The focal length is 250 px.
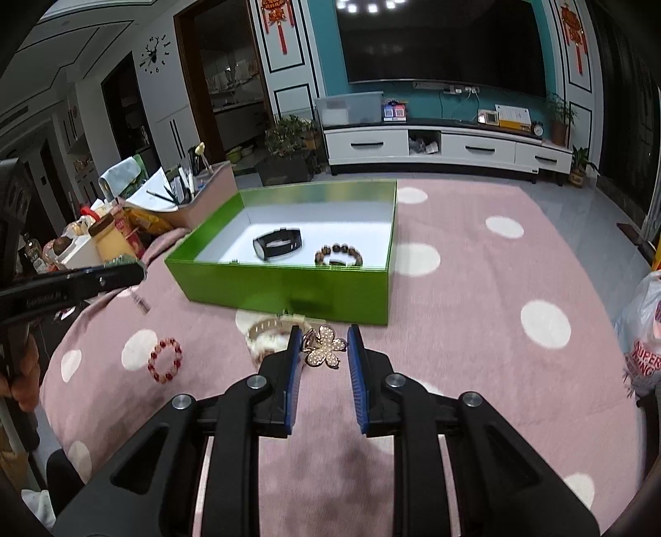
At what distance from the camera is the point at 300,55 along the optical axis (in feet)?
4.955

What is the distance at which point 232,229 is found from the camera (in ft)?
1.364

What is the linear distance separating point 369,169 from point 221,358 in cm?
182.3

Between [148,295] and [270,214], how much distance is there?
26.3 cm

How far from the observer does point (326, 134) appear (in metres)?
1.666

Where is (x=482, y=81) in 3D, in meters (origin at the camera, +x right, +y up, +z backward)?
(1.180, 1.422, -1.259)

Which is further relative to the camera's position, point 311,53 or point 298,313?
point 311,53

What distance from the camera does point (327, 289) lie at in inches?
9.03

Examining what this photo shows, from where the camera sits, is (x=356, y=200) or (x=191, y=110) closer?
(x=356, y=200)

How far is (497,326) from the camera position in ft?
0.699

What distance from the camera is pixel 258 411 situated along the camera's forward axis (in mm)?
66

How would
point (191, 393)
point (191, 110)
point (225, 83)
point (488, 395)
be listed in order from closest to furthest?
point (488, 395) → point (191, 393) → point (191, 110) → point (225, 83)

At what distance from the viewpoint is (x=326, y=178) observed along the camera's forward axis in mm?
1858

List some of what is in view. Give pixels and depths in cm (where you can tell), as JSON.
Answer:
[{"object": "gold butterfly brooch", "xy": [323, 346], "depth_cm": 11.9}, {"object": "red bead bracelet", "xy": [164, 360]}, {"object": "cream watch", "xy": [268, 336]}]

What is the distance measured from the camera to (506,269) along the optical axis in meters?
0.270

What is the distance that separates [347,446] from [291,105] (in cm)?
227.4

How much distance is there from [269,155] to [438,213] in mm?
1846

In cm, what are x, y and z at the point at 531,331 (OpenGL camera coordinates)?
(21.4, -6.6, -19.6)
